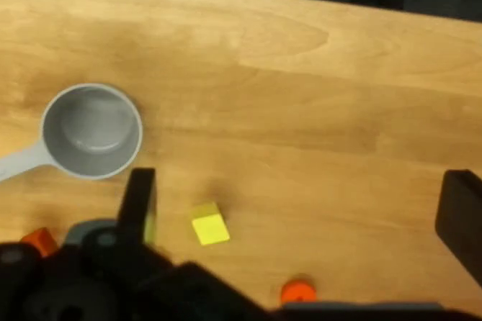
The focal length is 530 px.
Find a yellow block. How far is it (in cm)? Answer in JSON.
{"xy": [210, 224], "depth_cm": 50.6}
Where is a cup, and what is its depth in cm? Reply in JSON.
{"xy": [92, 124], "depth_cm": 50.8}
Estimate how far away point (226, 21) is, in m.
0.498
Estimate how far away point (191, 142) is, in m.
0.522
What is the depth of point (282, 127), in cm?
52.7
